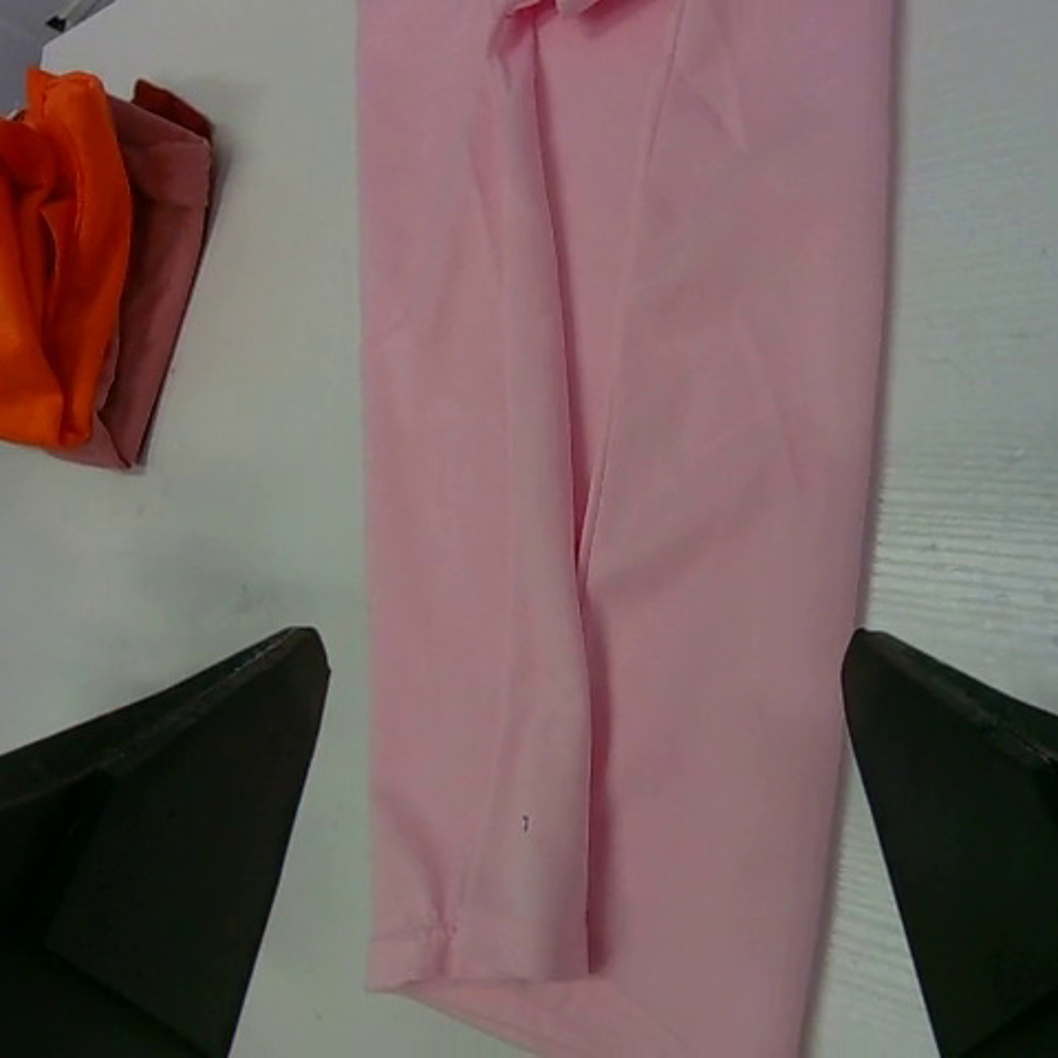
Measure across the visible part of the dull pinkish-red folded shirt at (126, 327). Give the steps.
Actual span ≈ 22.6 cm
Edge pixels: (99, 465), (174, 96)
Span in the image = √((174 - 99)² + (465 - 96)²) = 377 px
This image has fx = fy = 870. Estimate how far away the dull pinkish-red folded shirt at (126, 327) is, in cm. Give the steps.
Depth = focal length × actual span / span in the image = 870 × 22.6 / 377 = 52.2 cm
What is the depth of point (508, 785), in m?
0.305
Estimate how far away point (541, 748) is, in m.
0.298
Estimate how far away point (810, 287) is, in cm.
26.8
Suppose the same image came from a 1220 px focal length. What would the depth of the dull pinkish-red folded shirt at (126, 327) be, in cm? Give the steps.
Depth = focal length × actual span / span in the image = 1220 × 22.6 / 377 = 73.1 cm
